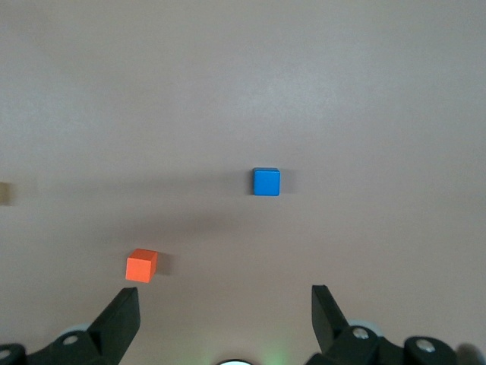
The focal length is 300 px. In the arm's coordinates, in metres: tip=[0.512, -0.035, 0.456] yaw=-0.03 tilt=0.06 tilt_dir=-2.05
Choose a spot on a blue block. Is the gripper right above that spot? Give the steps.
Blue block: at (266, 178)
Where the gripper would land: (243, 175)
Offset right in the image ≈ 0.045 m
Offset up in the image ≈ 0.001 m
Image right, in the arm's axes = (cos(yaw), sin(yaw)) = (cos(-0.03), sin(-0.03)) = (1.000, -0.030)
Image up, in the arm's axes = (-sin(yaw), cos(yaw)) = (0.030, 1.000)
Move = offset right × image right + offset up × image up = 0.045 × (1.000, -0.030) + 0.001 × (0.030, 1.000) = (0.045, 0.000) m
New position = tip + move = (0.512, -0.035) + (0.045, 0.000) = (0.557, -0.035) m
Distance to move = √(0.045² + 0.000²) = 0.045 m
Lined up (within 0.02 m)? 0.045 ≥ 0.02, so no
